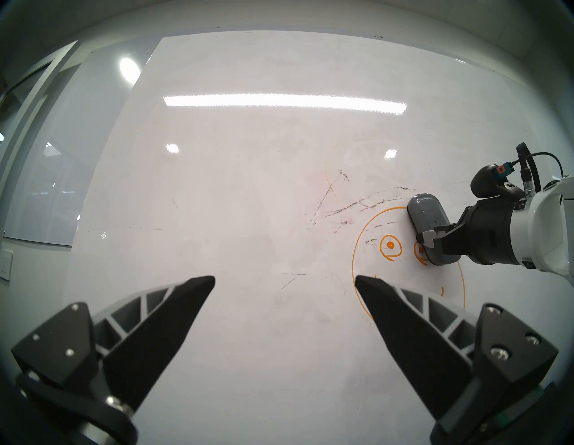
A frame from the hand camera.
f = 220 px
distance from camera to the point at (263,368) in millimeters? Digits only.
294
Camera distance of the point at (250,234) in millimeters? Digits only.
360
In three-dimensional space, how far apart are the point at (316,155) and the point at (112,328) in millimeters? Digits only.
406
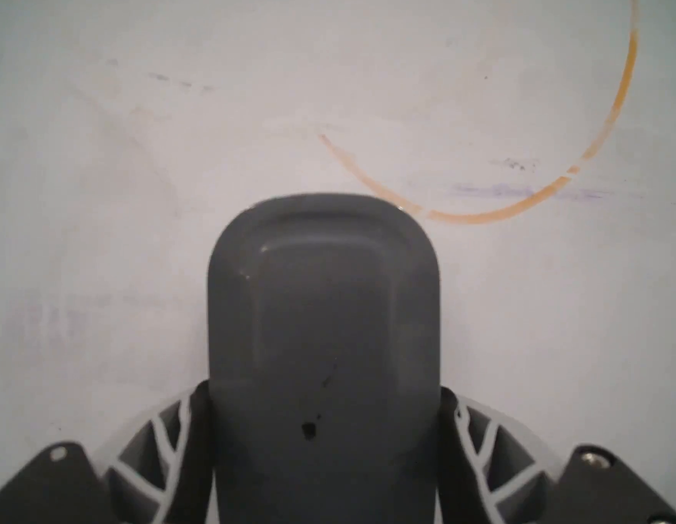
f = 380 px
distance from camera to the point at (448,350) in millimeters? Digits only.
118
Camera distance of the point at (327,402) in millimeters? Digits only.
87
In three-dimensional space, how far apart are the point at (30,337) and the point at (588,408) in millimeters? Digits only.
199
